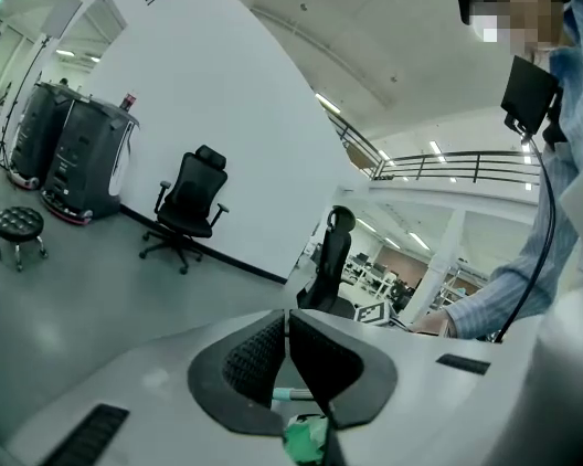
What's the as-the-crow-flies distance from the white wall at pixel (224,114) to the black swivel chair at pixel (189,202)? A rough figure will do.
1.1 meters
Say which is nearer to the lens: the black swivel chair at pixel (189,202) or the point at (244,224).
the black swivel chair at pixel (189,202)
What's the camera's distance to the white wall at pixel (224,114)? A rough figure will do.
1.6 meters
